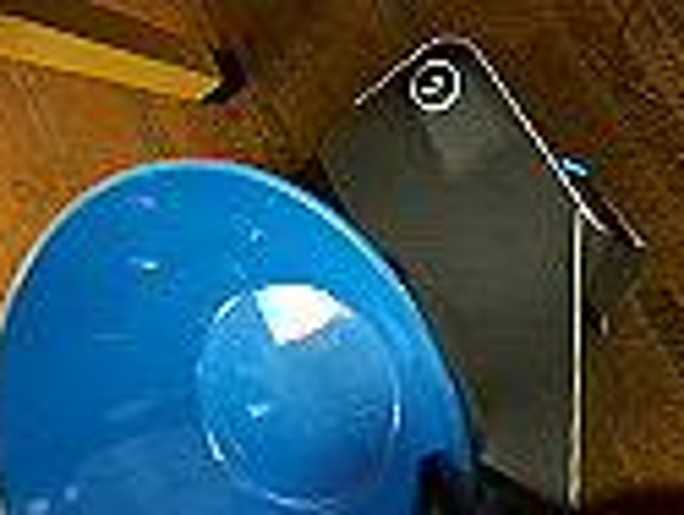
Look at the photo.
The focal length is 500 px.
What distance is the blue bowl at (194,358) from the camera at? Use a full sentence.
In this image, the depth of the blue bowl at (194,358) is roughly 8.0 inches.
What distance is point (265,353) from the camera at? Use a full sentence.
In this image, the depth of point (265,353) is roughly 7.7 inches.
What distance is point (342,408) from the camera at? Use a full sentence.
In this image, the depth of point (342,408) is roughly 7.0 inches.
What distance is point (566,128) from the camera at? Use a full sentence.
In this image, the depth of point (566,128) is roughly 28.5 inches.
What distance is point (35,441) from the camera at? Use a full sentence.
In this image, the depth of point (35,441) is roughly 6.7 inches.
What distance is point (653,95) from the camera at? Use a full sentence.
In this image, the depth of point (653,95) is roughly 25.6 inches.
